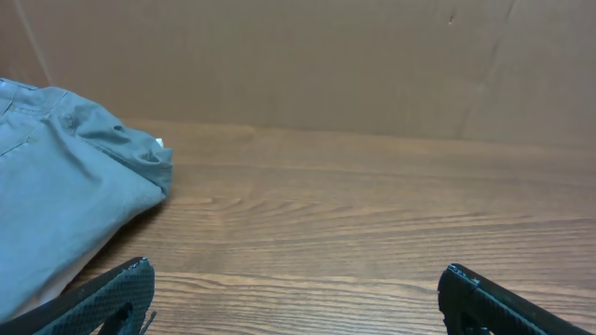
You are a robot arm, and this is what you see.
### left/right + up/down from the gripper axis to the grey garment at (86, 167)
Move 20.7 cm to the left and 5.6 cm down.

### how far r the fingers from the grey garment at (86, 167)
It measures 28.7 cm.

